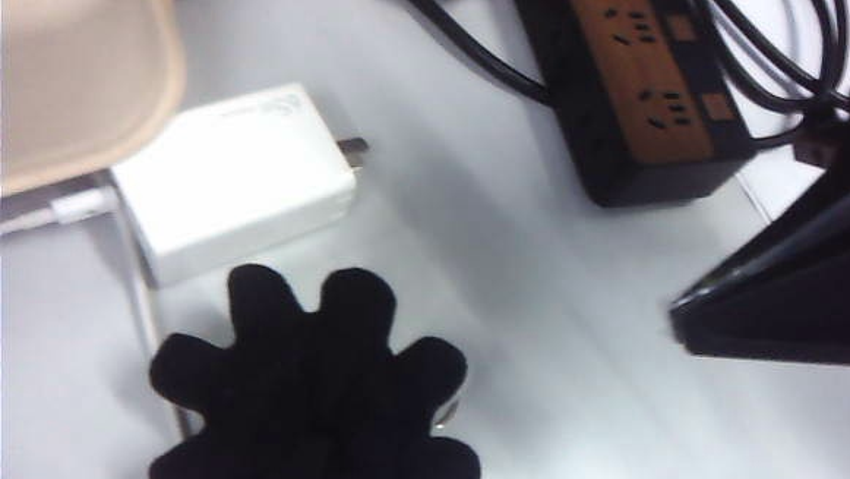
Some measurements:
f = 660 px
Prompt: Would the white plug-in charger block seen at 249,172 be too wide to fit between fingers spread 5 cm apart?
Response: yes

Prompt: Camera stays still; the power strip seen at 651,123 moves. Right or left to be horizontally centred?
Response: left

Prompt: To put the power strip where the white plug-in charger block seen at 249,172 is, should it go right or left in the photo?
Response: left

